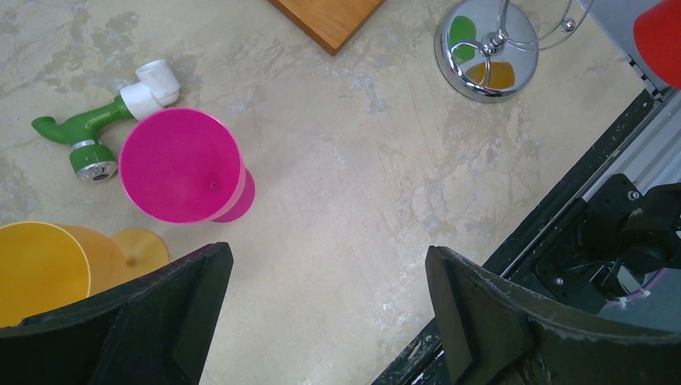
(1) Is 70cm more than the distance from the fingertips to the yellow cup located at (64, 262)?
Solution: Yes
